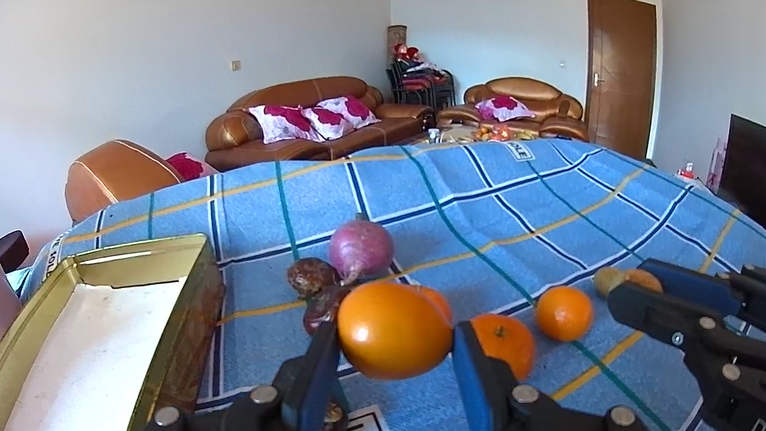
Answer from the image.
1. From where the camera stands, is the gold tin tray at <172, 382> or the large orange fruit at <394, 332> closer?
the large orange fruit
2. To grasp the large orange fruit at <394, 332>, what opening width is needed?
1.5 inches
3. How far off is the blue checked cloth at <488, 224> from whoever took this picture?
13.6 inches
